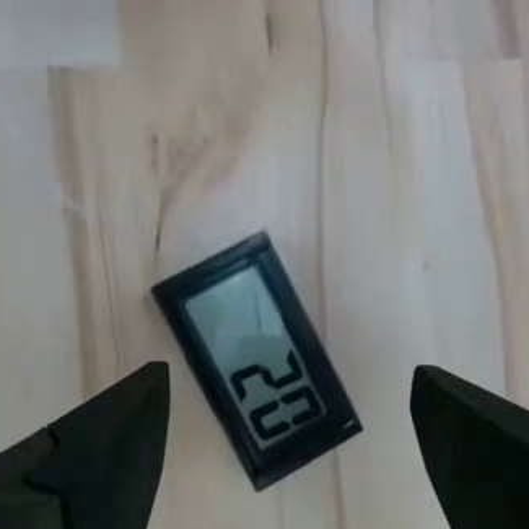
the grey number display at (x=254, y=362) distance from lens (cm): 14.6
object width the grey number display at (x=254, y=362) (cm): 3.5
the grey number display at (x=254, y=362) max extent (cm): 6.3
